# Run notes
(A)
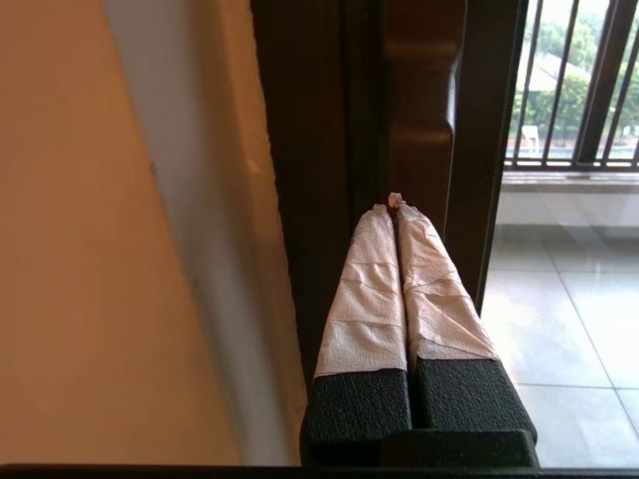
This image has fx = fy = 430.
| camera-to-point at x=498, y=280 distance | 1.67 meters |
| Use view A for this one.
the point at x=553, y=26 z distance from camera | 1.55 meters |
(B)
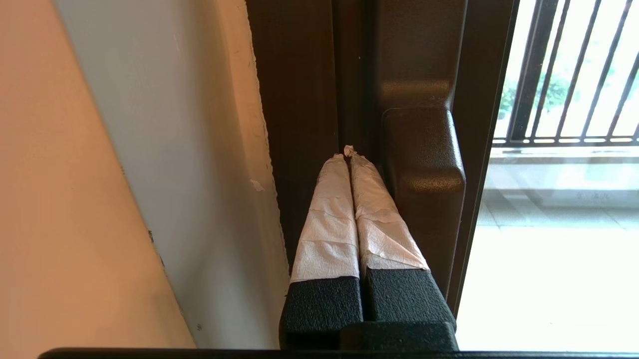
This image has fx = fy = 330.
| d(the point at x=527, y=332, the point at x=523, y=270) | 0.32 meters |
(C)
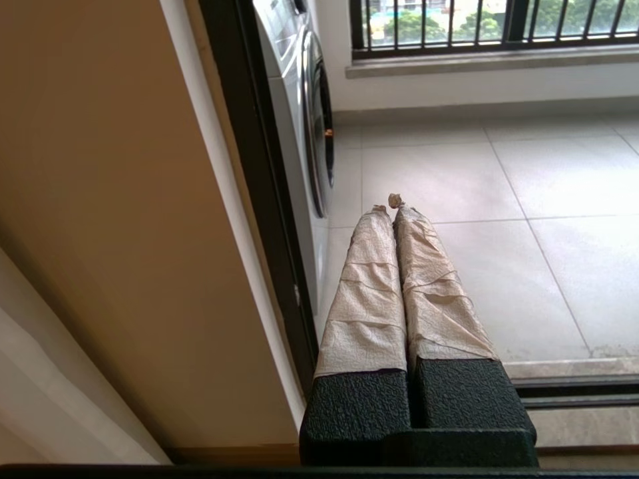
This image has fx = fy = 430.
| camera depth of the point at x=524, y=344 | 1.12 meters |
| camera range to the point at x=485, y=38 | 2.01 meters |
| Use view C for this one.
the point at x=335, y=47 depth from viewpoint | 1.98 meters |
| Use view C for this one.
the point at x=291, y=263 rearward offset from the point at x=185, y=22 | 0.27 meters |
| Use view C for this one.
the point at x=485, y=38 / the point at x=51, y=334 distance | 2.13 meters |
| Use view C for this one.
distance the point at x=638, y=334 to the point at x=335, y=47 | 1.65 meters |
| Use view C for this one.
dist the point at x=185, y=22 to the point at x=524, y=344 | 1.09 meters |
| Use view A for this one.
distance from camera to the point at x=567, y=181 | 1.75 meters |
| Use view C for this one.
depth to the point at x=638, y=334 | 1.09 meters |
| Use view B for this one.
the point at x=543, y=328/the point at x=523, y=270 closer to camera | The point at x=543, y=328 |
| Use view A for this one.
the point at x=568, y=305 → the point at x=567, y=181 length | 0.55 meters |
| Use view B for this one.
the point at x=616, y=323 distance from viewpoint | 1.17 meters |
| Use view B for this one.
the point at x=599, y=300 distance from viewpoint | 1.25 meters |
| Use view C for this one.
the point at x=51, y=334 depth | 0.58 meters |
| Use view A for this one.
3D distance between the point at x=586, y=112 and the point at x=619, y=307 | 0.80 meters |
